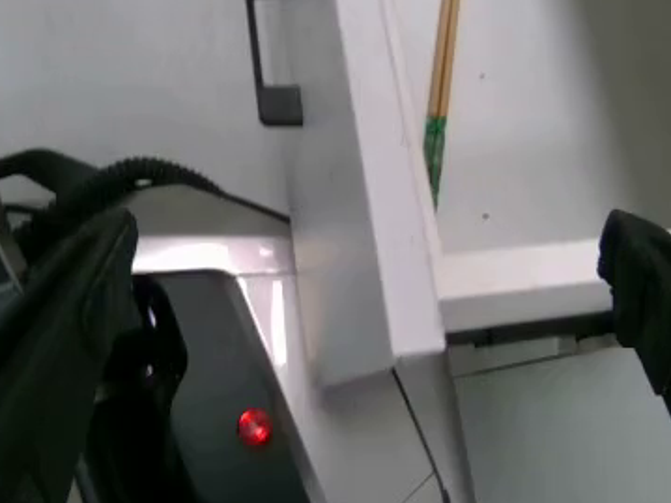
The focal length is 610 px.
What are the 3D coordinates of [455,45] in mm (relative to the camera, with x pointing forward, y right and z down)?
(420, 83, -143)

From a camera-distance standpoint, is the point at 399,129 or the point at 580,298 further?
the point at 580,298

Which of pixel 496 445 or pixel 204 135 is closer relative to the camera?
pixel 496 445

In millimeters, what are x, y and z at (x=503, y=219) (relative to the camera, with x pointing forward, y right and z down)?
(391, 108, -20)

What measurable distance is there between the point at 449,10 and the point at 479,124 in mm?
88

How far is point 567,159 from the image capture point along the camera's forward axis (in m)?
0.41

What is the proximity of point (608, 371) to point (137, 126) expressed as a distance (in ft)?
1.99

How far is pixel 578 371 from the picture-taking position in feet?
1.31

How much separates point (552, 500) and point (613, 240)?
39.1 cm

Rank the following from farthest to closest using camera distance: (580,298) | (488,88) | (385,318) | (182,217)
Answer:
(182,217) → (488,88) → (580,298) → (385,318)

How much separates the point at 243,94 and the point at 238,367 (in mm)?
425

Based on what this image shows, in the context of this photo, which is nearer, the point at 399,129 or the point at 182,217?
the point at 399,129

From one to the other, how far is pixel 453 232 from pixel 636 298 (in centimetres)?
27.7

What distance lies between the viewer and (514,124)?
0.41 m

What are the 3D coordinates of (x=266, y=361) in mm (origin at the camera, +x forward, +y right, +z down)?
(475, -54, 86)

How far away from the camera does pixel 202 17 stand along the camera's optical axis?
2.609ft

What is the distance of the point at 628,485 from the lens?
35.7 centimetres

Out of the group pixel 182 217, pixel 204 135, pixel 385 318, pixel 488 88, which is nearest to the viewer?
pixel 385 318

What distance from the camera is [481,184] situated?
0.40m

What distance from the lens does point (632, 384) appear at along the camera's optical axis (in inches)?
13.55

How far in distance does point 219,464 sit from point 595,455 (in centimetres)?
26.2

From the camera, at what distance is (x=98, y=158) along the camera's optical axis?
0.74 metres

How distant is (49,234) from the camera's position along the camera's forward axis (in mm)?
471
